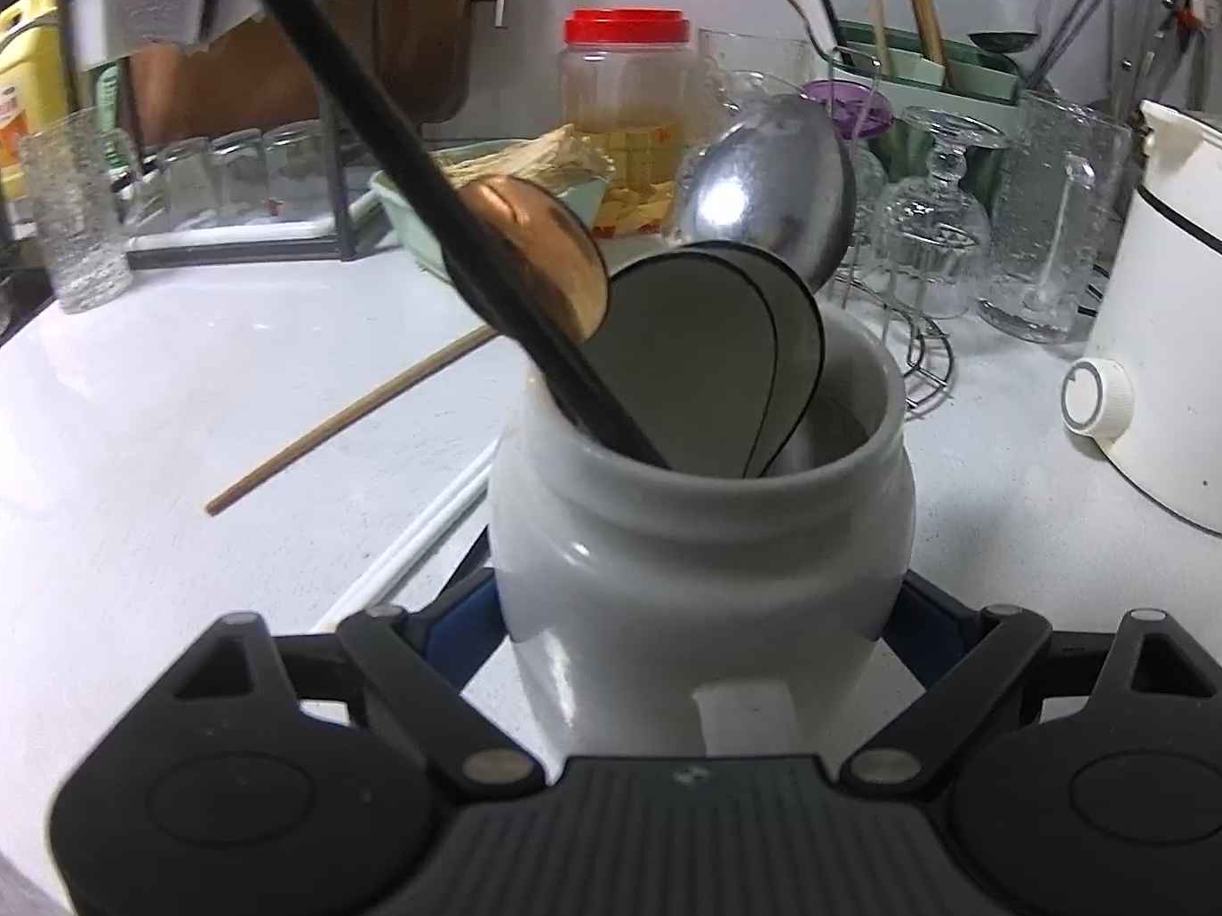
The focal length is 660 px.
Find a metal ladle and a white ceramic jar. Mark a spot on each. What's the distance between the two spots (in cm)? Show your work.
Metal ladle: pixel (772, 183), depth ≈ 13.0 cm
White ceramic jar: pixel (698, 555), depth ≈ 8.0 cm
Difference across the image ≈ 6.7 cm
Depth difference = 13.0 − 8.0 = 5.0 cm
Straight-line distance = √(difference across the image² + depth difference²) = √(6.7² + 5.0²) = 8.4 cm
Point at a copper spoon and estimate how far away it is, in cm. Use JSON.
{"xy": [540, 261], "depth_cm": 8.3}
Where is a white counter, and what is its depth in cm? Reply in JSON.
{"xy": [152, 418], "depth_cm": 27.0}
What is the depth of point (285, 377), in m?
0.309
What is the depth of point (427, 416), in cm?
29.3
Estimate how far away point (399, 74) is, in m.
0.415
